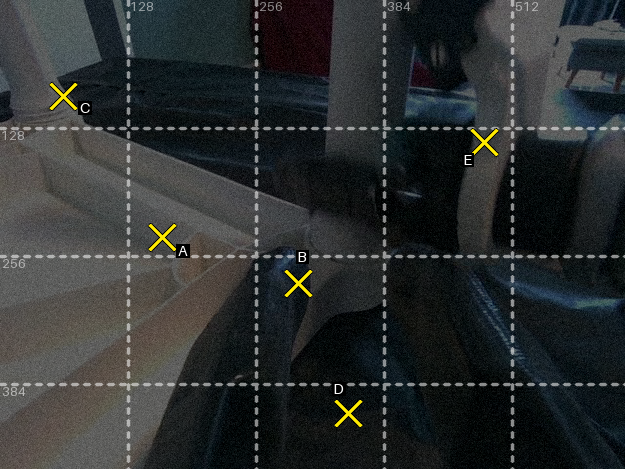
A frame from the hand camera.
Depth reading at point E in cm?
12.4 centimeters
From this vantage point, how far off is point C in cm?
37.4 centimeters
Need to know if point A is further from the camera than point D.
yes
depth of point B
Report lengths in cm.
9.0 centimeters
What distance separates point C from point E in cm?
40.8 centimeters
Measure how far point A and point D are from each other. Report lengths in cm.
14.8 centimeters
